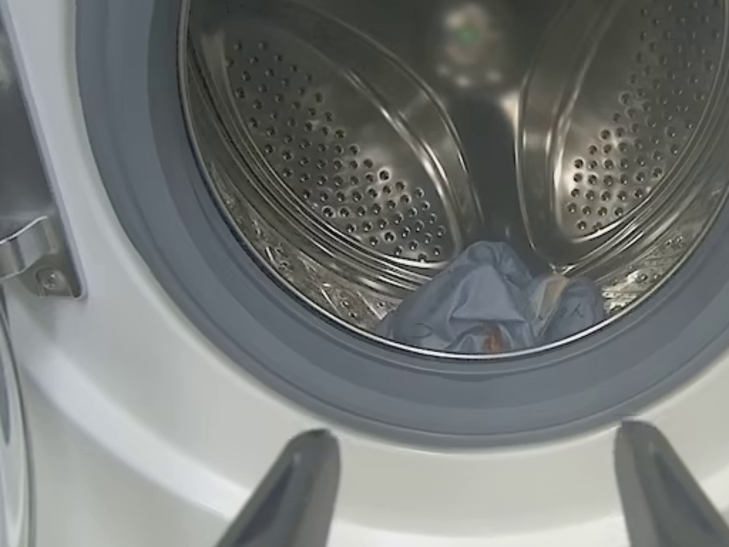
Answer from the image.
Let me know the depth of point (171, 49). It's roughly 33.1 centimeters from the lens.
From this vantage point, how far off is point (434, 447)? It's about 38.7 centimeters away.
Is point (40, 143) nearer the camera than point (527, 324) is? yes
Give the depth of point (126, 344) relative to the camera. Estimated at 37.3 centimeters.
Quick sanity check: point (705, 269) more than 50 centimeters out from the camera? no
Tell me the distance between point (187, 180) and point (527, 324). Close to 25.5 centimeters.
